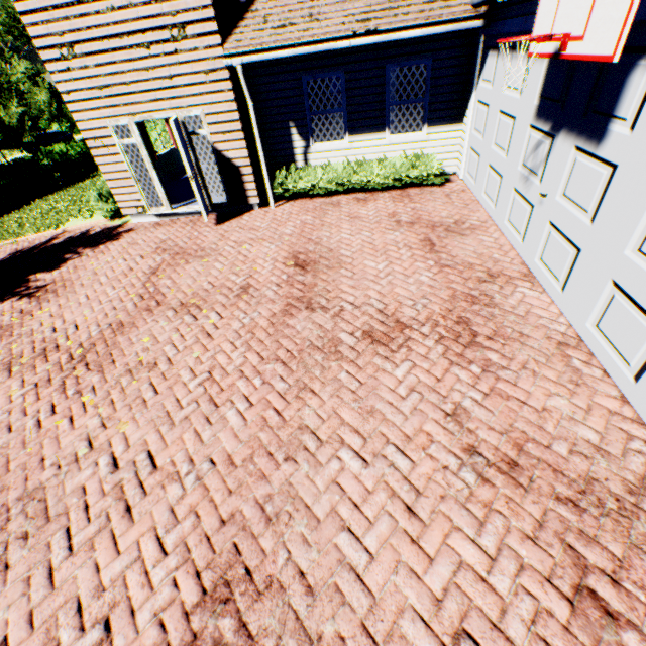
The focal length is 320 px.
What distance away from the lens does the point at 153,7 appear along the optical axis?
6.45 meters

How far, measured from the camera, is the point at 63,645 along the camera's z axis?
2.40m

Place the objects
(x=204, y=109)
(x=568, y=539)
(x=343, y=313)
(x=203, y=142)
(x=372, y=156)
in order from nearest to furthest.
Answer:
(x=568, y=539) → (x=343, y=313) → (x=204, y=109) → (x=203, y=142) → (x=372, y=156)

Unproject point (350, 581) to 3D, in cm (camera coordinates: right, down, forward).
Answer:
(21, 197, 246)

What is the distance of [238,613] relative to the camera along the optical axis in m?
2.41

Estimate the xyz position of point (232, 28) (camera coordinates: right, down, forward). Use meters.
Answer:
(-1.90, -6.20, 6.81)

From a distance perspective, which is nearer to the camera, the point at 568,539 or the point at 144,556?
the point at 568,539

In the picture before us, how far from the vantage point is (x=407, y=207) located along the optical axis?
774 cm

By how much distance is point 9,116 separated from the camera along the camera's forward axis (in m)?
18.4

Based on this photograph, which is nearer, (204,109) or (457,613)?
(457,613)

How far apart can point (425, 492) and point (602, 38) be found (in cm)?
410

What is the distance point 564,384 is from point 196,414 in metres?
4.18

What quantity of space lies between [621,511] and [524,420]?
92 centimetres

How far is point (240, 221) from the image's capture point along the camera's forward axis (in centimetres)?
850

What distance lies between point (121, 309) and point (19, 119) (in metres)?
22.8

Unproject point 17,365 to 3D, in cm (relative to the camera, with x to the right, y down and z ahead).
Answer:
(-483, 68, 511)

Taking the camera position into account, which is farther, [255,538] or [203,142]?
[203,142]

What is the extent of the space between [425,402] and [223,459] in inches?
88.5

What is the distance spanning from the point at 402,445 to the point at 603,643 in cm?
174

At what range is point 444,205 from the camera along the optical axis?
754cm

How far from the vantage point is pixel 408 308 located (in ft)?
15.9

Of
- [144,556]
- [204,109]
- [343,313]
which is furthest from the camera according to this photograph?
[204,109]

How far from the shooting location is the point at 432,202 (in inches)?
306
